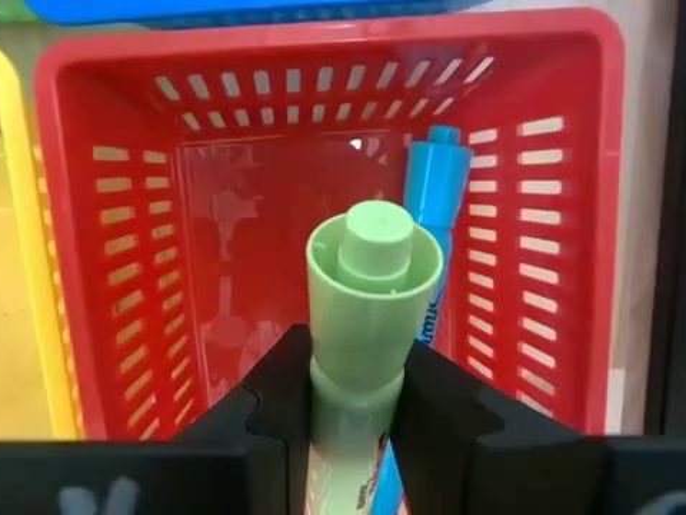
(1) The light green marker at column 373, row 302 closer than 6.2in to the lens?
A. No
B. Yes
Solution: B. Yes
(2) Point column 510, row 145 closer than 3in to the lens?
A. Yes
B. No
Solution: B. No
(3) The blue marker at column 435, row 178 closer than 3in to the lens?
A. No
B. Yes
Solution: A. No
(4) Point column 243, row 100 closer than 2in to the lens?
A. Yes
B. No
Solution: B. No
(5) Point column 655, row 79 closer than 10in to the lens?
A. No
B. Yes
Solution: B. Yes
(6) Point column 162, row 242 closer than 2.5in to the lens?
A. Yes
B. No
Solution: B. No
